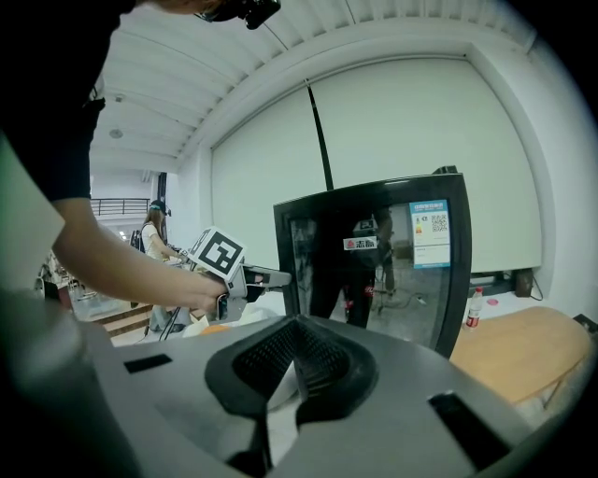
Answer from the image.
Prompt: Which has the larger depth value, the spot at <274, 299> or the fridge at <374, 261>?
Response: The spot at <274, 299> is more distant.

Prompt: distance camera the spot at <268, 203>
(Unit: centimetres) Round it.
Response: The depth is 133 cm.

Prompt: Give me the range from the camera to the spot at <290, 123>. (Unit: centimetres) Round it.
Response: The camera is 111 cm from the spot at <290, 123>.

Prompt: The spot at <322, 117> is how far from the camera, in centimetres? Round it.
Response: About 97 cm from the camera.

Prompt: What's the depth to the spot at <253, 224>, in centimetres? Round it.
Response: 146 cm from the camera.

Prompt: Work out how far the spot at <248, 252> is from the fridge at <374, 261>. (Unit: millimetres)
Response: About 1515 mm apart.

